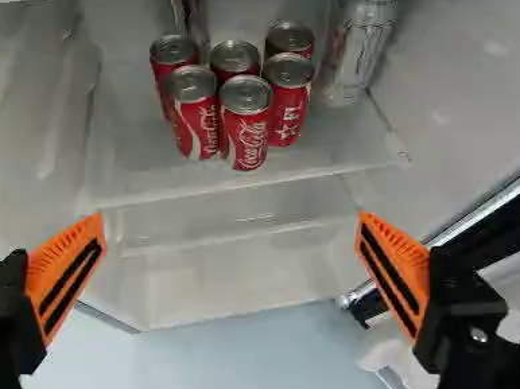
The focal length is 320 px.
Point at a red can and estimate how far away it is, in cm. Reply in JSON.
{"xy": [245, 96], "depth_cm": 31.4}
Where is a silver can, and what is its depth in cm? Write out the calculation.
Pixel: (365, 19)
Opposite edges: (328, 34), (381, 50)
Apparent size = √((381 - 328)² + (50 - 34)²) = 55 px
Actual size ≈ 6.1 cm
Depth = focal length × actual size / apparent size = 320 × 6.1 / 55 = 35.5 cm
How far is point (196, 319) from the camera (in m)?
0.632
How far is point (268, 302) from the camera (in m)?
0.648
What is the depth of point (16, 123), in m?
0.264
